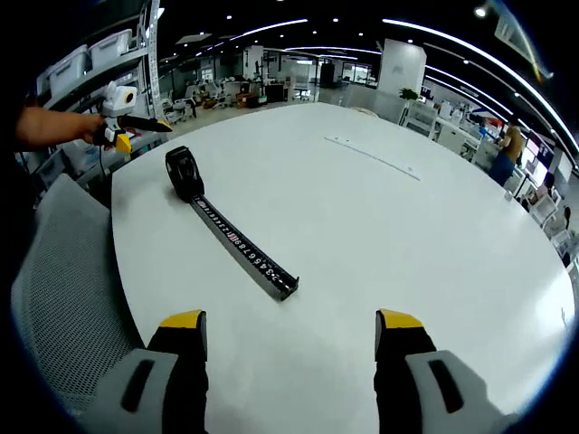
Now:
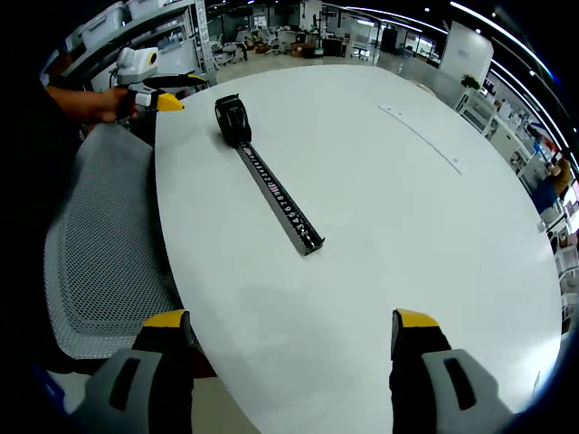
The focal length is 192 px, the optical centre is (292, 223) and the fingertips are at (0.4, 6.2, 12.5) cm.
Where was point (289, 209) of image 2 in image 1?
[254, 256]
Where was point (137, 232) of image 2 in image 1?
[101, 301]
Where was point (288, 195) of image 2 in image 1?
[250, 242]
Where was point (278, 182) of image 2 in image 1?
[237, 230]
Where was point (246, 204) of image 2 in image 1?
[207, 258]
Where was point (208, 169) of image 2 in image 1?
[164, 226]
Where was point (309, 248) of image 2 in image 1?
[284, 292]
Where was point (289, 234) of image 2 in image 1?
[258, 282]
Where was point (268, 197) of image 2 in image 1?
[229, 248]
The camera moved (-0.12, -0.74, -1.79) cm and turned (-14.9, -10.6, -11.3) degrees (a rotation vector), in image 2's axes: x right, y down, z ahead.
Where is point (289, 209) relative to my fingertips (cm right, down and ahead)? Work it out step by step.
In image 1: (254, 256)
Lens distortion: small
Without the rotation = (254, 256) rotated by (14.9, 10.6, 11.3) degrees = (289, 201)
Parallax in y = 201 − 209 = -8 px, too small to triangulate
Depth by eye ≈ 23.9 cm
Right of the camera = (x − centre x) × depth / focal length = (289 − 292) × 23.9 / 192 = -0.4 cm
Down from the camera = (y − centre y) × depth / focal length = (209 − 223) × 23.9 / 192 = -1.7 cm
From the fingertips = (right, down, depth) − fingertips = (-0.4, -1.7, 23.9) − (0.4, 6.2, 12.5) = (-0.8, -7.9, 11.4) cm
Would closing now pinch that exact spot? no
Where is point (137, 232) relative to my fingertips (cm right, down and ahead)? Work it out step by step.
In image 1: (101, 301)
Lens distortion: too large to triangulate
Depth by eye ≈ 22.3 cm
Right of the camera ≈ -23.5 cm
Down from the camera ≈ 1.5 cm
From the fingertips = (right, down, depth) − fingertips = (-23.5, 1.5, 22.3) − (0.4, 6.2, 12.5) = (-23.9, -4.7, 9.8) cm
Would closing now pinch that exact spot? no
